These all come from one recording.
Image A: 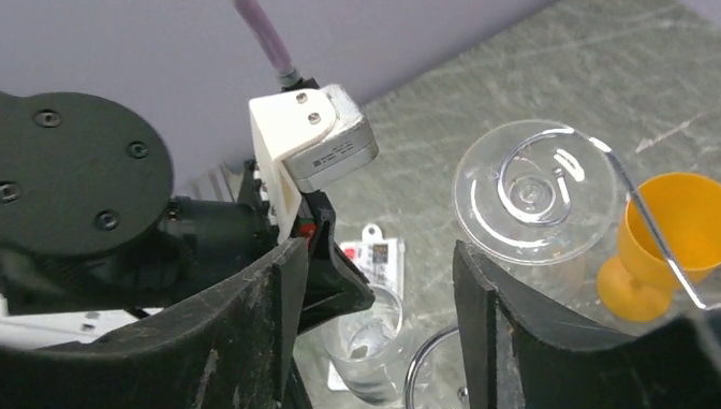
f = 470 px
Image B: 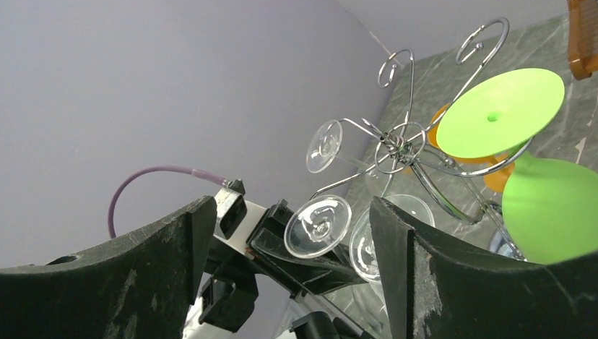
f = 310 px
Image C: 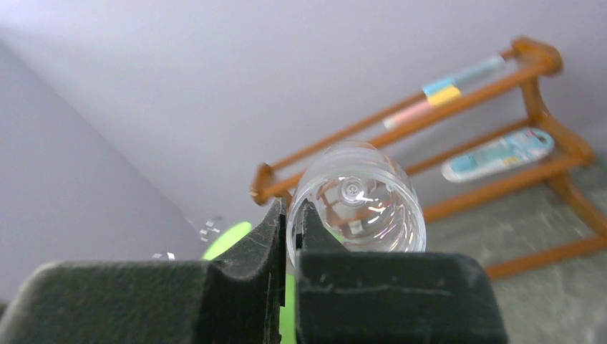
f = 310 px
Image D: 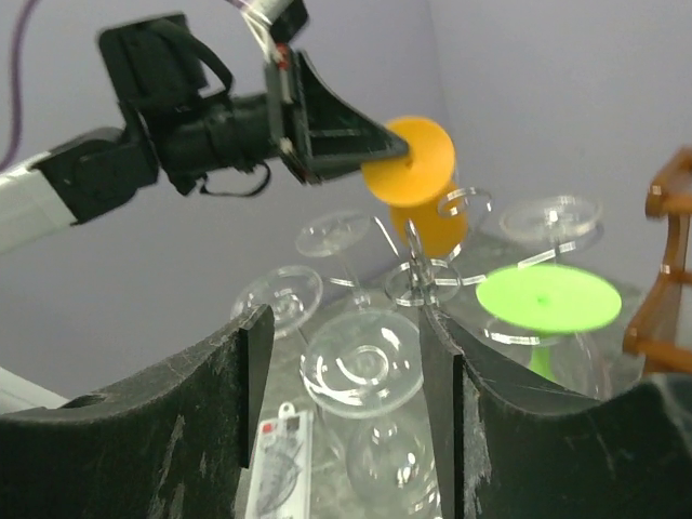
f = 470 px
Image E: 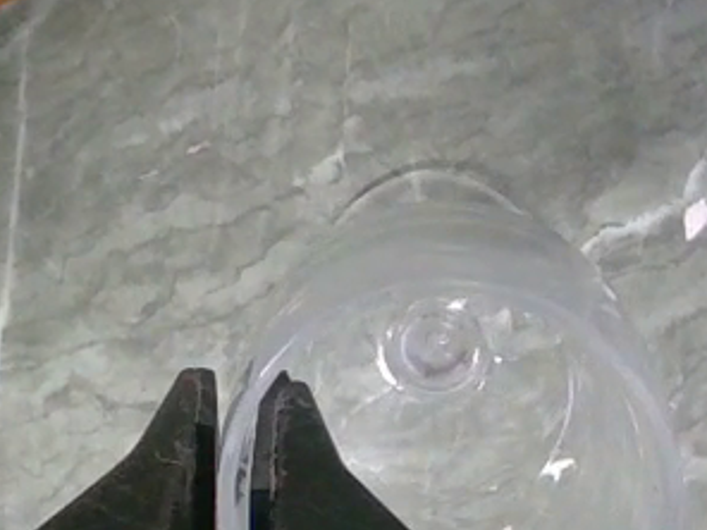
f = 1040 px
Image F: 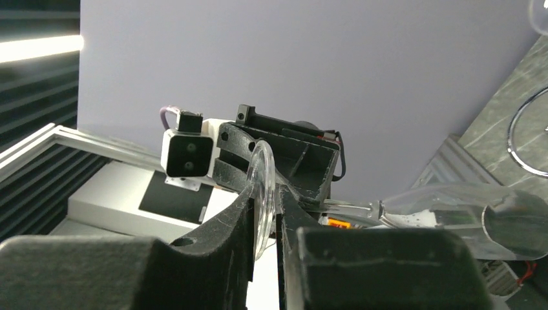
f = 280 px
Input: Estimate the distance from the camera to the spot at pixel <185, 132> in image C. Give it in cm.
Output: Roughly 83.5 cm.
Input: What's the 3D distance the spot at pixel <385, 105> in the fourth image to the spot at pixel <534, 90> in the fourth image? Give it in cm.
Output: Roughly 27.0 cm.
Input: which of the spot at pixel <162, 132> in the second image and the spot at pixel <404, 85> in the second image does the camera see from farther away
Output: The spot at pixel <404, 85> in the second image.
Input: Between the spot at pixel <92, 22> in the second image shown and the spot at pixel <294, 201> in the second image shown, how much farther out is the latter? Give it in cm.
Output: Roughly 21.1 cm.
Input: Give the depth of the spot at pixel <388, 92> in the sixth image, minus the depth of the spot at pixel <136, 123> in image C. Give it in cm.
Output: -22.4 cm.
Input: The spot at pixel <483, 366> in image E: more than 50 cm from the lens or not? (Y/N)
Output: N.
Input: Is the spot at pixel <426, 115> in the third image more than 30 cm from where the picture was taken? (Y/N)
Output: Y.
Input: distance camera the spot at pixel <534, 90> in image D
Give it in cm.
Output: Roughly 76.0 cm.
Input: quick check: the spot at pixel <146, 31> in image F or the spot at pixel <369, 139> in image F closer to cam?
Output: The spot at pixel <146, 31> in image F.
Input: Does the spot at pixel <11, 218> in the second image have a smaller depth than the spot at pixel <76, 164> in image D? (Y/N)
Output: N.
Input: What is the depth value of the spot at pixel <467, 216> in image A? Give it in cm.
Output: Roughly 20.1 cm.
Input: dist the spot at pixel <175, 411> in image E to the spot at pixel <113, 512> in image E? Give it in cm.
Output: Roughly 3.3 cm.
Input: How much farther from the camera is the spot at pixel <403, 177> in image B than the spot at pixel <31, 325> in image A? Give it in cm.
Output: 34.8 cm.
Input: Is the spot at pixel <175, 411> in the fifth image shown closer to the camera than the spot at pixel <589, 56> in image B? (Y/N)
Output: Y.
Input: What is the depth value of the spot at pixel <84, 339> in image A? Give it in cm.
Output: Roughly 39.2 cm.
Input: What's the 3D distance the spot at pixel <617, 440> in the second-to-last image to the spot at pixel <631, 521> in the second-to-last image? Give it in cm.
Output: Roughly 2.5 cm.
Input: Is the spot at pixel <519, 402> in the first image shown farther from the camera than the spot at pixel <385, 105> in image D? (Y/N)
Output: N.
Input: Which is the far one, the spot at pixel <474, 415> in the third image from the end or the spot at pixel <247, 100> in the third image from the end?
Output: The spot at pixel <247, 100> in the third image from the end.
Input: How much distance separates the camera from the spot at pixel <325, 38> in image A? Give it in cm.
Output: Roughly 60.4 cm.
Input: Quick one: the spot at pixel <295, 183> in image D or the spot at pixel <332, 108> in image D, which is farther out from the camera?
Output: The spot at pixel <295, 183> in image D.
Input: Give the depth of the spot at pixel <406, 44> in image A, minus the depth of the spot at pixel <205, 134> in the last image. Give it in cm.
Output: 39.5 cm.
